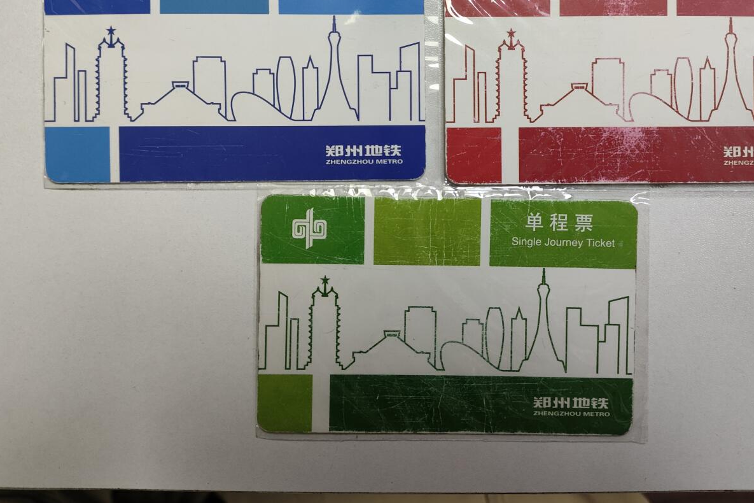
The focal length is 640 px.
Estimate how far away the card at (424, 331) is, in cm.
14.7
